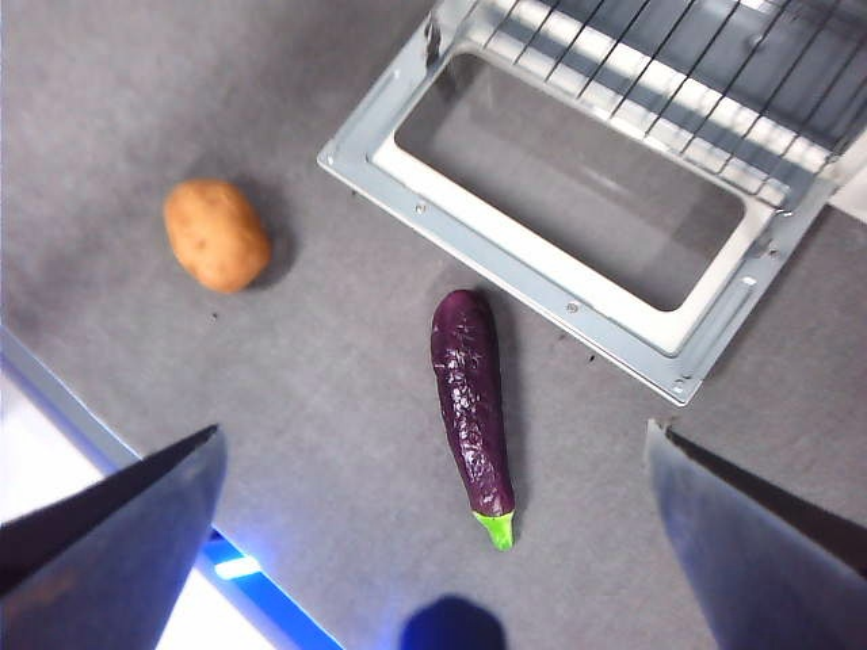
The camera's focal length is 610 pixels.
- the eggplant at (x=465, y=355) distance along gripper axis: 0.260 m.
- the eggplant at (x=465, y=355) left/right of gripper: Right.
- fingertip-to-round orange-brown potato at (x=218, y=237) lateral offset: 0.156 m left.
- TCP to the round orange-brown potato at (x=218, y=237) along tool axis: 0.311 m.
